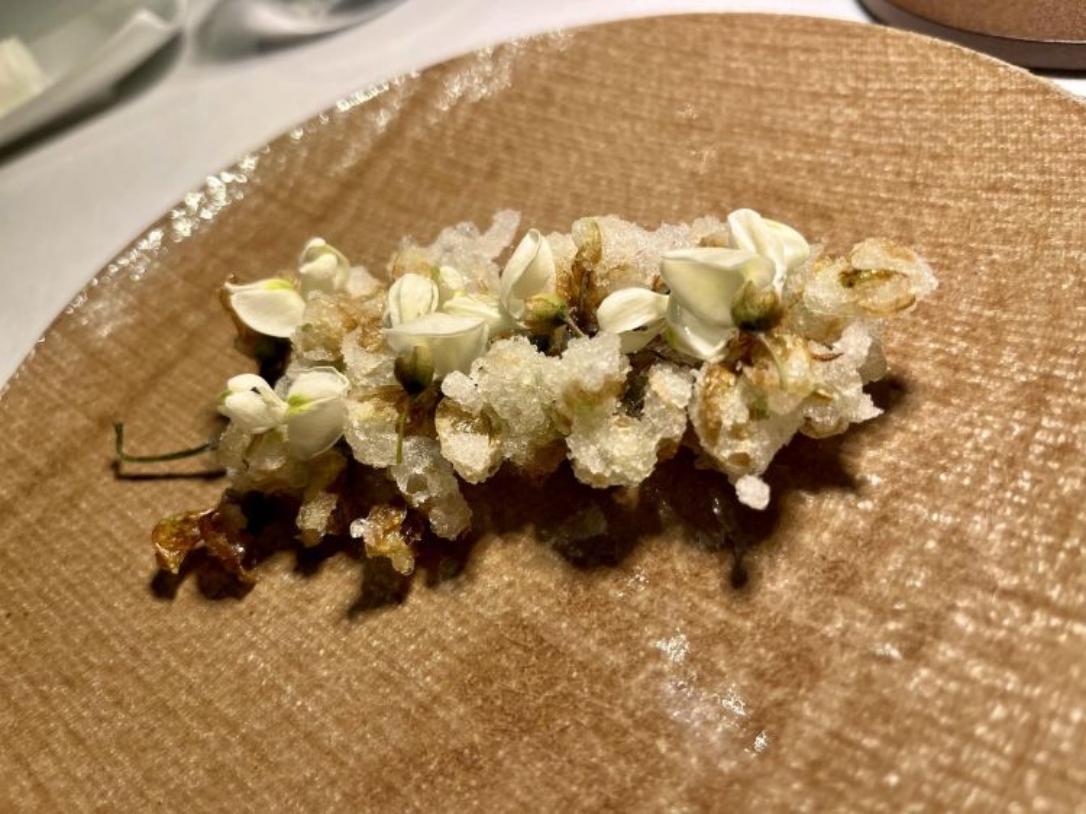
1. how big is the pile of fried flowers located at [536, 367] lengthwise
[cm] Leave out the unit.
12.1
2. I'd like to know which is nearer the camera: the pile of fried flowers located at [536, 367] or the green stem located at [152, 458].
pile of fried flowers
3. how far is it the pile of fried flowers located at [536, 367] to the flower petal located at [711, 278]
[cm] Leave out the unit.
2.9
